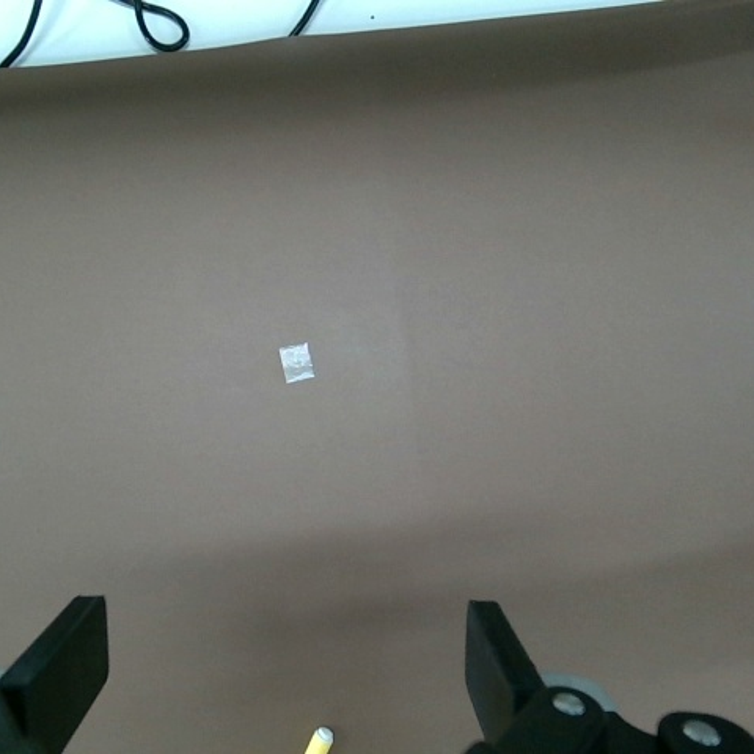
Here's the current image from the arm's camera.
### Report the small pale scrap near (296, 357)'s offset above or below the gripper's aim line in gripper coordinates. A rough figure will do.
5 centimeters up

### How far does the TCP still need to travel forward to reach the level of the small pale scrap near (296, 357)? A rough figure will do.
Approximately 35 centimeters

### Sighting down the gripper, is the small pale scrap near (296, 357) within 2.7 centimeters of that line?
Nope

